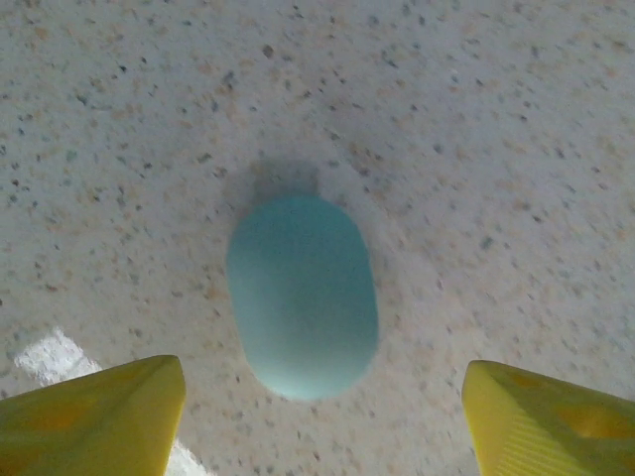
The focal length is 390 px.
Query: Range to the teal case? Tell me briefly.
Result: It's roughly 4 in from the lens.
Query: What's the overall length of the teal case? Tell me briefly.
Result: Roughly 2 in.
